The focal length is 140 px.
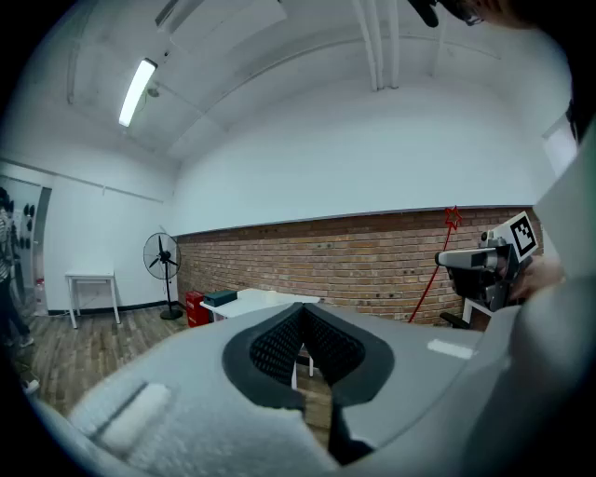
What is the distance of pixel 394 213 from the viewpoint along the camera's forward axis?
98.0 centimetres

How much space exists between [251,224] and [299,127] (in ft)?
3.729

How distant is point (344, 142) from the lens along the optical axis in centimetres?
104.4

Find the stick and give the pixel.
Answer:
[434,269]

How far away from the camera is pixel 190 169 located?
7.174 feet

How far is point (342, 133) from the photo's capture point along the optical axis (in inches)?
41.55

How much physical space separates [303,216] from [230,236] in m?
1.054

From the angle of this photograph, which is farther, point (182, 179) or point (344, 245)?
point (182, 179)

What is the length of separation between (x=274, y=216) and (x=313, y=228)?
1.212 ft

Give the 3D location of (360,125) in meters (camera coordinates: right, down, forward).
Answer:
(0.547, -0.988, 0.987)

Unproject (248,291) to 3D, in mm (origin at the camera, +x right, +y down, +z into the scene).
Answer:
(-517, 554, 1340)

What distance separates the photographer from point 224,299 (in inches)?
37.83

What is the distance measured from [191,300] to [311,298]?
168.7 cm

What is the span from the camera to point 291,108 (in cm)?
133.0

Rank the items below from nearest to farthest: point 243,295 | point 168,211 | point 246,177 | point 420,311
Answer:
point 420,311, point 243,295, point 246,177, point 168,211

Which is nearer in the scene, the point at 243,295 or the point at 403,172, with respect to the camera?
the point at 403,172

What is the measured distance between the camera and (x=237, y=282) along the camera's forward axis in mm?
1559

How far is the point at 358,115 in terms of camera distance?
1.001 meters
